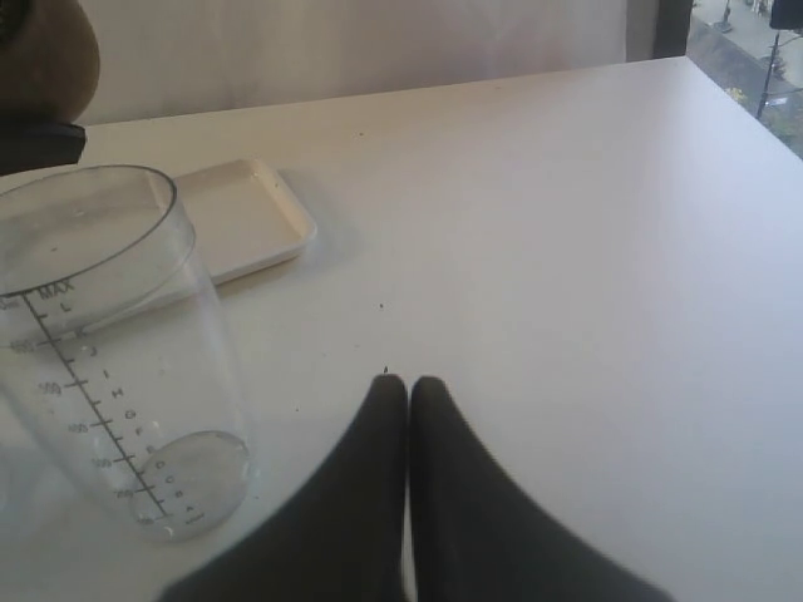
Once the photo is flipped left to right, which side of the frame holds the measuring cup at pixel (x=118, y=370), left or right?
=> right
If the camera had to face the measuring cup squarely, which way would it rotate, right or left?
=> left
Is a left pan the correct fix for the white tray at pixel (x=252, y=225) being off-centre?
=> yes
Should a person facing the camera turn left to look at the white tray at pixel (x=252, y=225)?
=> no
